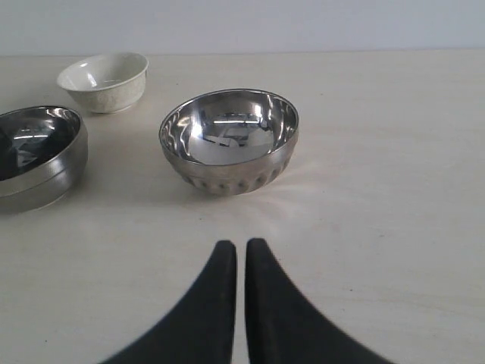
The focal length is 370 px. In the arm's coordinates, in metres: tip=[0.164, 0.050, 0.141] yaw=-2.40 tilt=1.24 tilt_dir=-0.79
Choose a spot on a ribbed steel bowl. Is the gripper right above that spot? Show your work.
Ribbed steel bowl: at (229, 140)
Going straight down, the gripper lands: below the picture
Gap right in the picture ≈ -0.021 m
Gap up in the picture ≈ 0.240 m
Picture right, in the arm's axes = (cos(yaw), sin(yaw)) = (cos(-2.40), sin(-2.40)) = (-0.737, -0.675)
Picture up, in the arm's axes = (-sin(yaw), cos(yaw)) = (0.675, -0.737)
Move = gap right * picture right + gap up * picture up = -0.021 * (-0.737, -0.675) + 0.240 * (0.675, -0.737) = (0.177, -0.163) m
New position = tip + move = (0.164, 0.050) + (0.177, -0.163) = (0.341, -0.113) m
Distance to move = sqrt(0.177^2 + (-0.163)^2) = 0.241 m
Lined up (within 0.02 m)? 0.241 >= 0.02, so no
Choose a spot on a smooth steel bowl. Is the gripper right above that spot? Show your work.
Smooth steel bowl: at (31, 151)
Going straight down, the gripper lands: below the picture
Gap right in the picture ≈ -0.244 m
Gap up in the picture ≈ 0.263 m
Picture right, in the arm's axes = (cos(yaw), sin(yaw)) = (cos(-2.40), sin(-2.40)) = (-0.737, -0.675)
Picture up, in the arm's axes = (-sin(yaw), cos(yaw)) = (0.675, -0.737)
Move = gap right * picture right + gap up * picture up = -0.244 * (-0.737, -0.675) + 0.263 * (0.675, -0.737) = (0.357, -0.029) m
New position = tip + move = (0.164, 0.050) + (0.357, -0.029) = (0.521, 0.021) m
Distance to move = sqrt(0.357^2 + (-0.029)^2) = 0.358 m
Lined up (within 0.02 m)? 0.358 >= 0.02, so no
